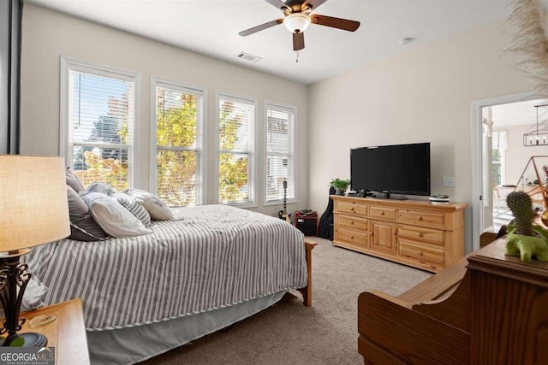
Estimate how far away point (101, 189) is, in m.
2.576
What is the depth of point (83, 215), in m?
1.736
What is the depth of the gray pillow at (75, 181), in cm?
222.9
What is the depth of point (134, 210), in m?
2.262
